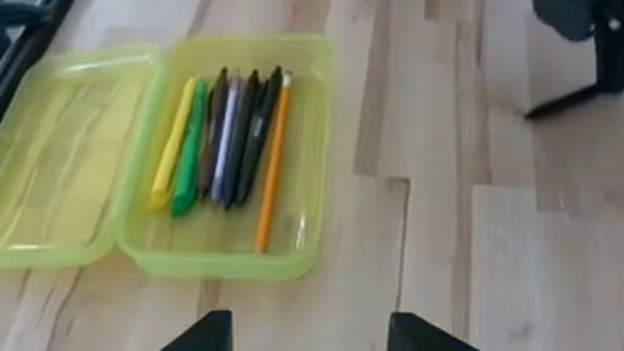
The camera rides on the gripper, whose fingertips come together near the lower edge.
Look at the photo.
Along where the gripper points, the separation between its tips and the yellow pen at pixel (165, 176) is 338 millimetres.
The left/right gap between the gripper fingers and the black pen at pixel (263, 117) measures 8 millimetres to the left.
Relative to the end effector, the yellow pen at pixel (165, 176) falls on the left.
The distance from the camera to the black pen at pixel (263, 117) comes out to 465 millimetres.
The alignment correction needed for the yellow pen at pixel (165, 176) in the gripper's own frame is 83 millimetres to the left and 53 millimetres down.
